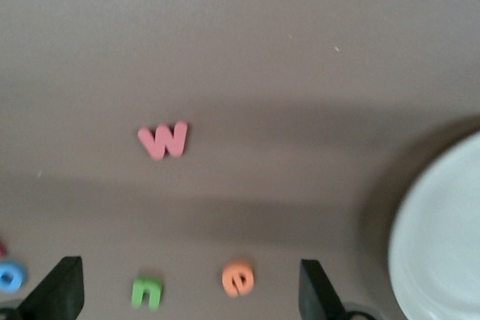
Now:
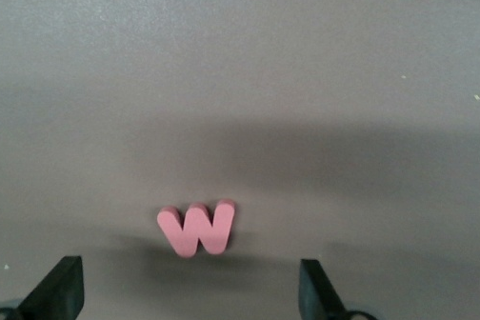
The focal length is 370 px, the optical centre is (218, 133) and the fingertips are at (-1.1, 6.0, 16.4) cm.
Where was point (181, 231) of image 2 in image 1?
[153, 143]
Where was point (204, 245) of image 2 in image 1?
[168, 151]
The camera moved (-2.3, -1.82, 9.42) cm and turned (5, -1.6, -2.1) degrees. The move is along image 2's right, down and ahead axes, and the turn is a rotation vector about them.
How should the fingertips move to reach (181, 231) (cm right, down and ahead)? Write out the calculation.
Same point in image 1: (153, 143)
Lens distortion: small
With the camera's turn undone = (153, 143) rotated by (-5, 1.6, 2.1) degrees = (162, 173)
Parallax in y = 173 − 231 = -58 px
Pixels from centre = 173 − 133 = 40 px
Depth = (focal length × move down − pixels from centre × move ahead) / parallax = (370 × (-1.82) − 40 × 9.42) / (-58) = (-673.4 − 376.8) / (-58) = -1050.2 / (-58) = 18.1 cm
Right of the camera = (x − centre x) × depth / focal length = (181 − 218) × 18.1 / 370 = -1.8 cm
Down from the camera = (y − centre y) × depth / focal length = (231 − 133) × 18.1 / 370 = 4.8 cm
From the fingertips = (right, down, depth) − fingertips = (-1.8, 4.8, 18.1) − (-1.1, 6.0, 16.4) = (-0.7, -1.2, 1.7) cm
Between the fingers? no
